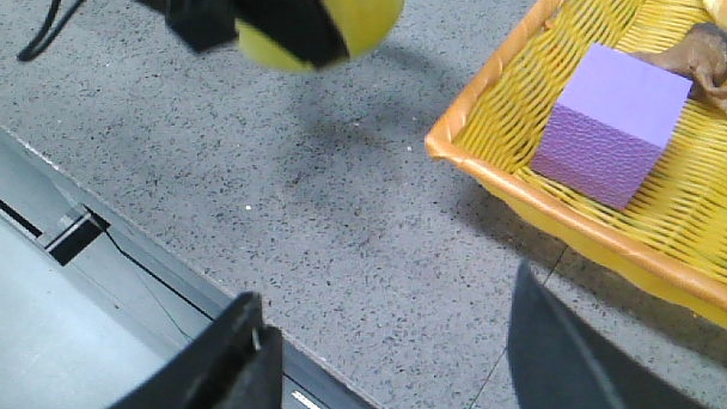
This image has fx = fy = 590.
Which side should the gripper move toward to increase its distance from the purple block @ (617, 110)? left
Would the yellow basket @ (686, 242) be too far away for the gripper fingertips to reach if they can move at most 0.6 metres in a straight line? Return a boolean. False
Down or up: in the picture, where is the purple block @ (617, 110) compared with the yellow basket @ (686, 242)? up
